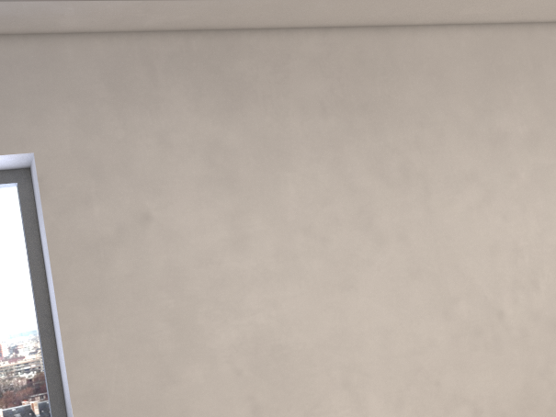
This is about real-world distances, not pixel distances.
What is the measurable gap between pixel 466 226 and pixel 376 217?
60 cm

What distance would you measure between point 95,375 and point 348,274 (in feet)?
4.74

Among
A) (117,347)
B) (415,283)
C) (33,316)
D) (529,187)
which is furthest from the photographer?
(529,187)

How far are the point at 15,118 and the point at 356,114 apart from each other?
1.82 meters

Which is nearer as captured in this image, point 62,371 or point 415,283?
point 62,371

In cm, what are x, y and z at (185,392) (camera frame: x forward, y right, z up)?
(412, -47, -93)

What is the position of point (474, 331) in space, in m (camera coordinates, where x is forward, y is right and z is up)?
(4.71, 1.16, -0.72)

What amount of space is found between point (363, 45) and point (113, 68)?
1435 millimetres

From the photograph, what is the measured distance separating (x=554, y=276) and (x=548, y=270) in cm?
6

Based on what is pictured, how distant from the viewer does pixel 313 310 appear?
441 cm

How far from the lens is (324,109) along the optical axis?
15.1 ft

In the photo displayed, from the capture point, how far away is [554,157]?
508 cm

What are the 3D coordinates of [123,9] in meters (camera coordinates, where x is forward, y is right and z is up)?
(4.00, -0.73, 0.94)

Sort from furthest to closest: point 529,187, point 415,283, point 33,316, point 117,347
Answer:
1. point 529,187
2. point 415,283
3. point 33,316
4. point 117,347

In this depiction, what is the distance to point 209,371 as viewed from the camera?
417 centimetres

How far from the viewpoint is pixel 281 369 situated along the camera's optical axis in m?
4.29

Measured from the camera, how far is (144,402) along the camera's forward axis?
13.3 ft

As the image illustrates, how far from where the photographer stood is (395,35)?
15.8 ft

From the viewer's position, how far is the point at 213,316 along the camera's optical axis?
4223 millimetres

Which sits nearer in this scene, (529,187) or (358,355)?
(358,355)

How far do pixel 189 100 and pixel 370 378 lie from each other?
1796 millimetres

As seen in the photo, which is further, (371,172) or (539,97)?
(539,97)

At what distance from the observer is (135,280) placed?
412 centimetres
